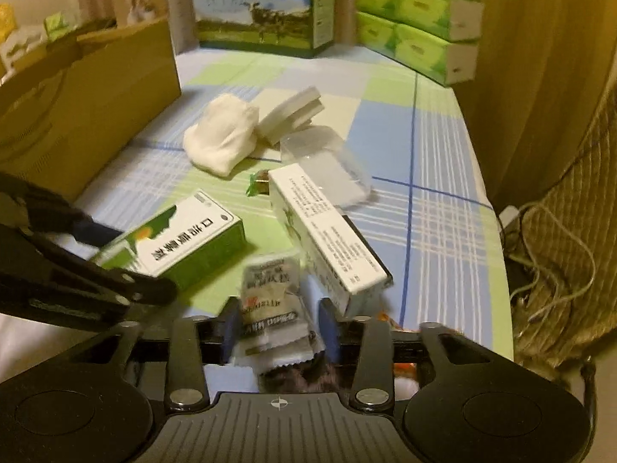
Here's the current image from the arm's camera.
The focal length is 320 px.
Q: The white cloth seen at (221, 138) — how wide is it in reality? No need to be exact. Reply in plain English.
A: I'd estimate 8 centimeters.
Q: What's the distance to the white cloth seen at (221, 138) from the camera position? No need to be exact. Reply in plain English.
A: The white cloth seen at (221, 138) sits about 31 centimeters away.
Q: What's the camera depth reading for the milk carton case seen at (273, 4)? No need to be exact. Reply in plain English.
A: About 48 centimeters from the camera.
